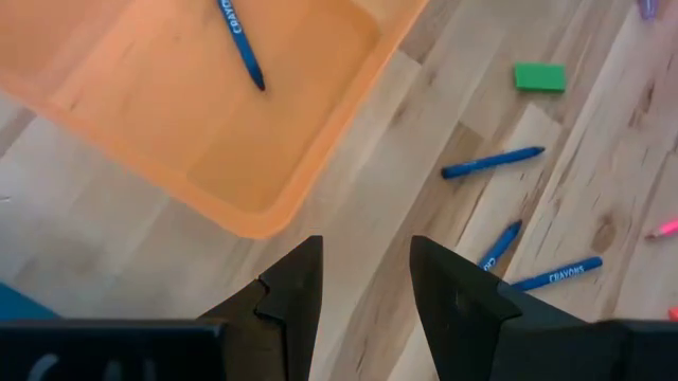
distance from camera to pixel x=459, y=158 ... 25.2 cm
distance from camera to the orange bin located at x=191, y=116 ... 21.5 cm
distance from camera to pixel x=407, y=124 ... 24.6 cm
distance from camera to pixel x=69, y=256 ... 19.4 cm
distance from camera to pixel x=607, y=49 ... 29.1 cm
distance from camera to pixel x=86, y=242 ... 19.7 cm
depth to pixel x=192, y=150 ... 21.3 cm
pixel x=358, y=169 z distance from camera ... 23.5 cm
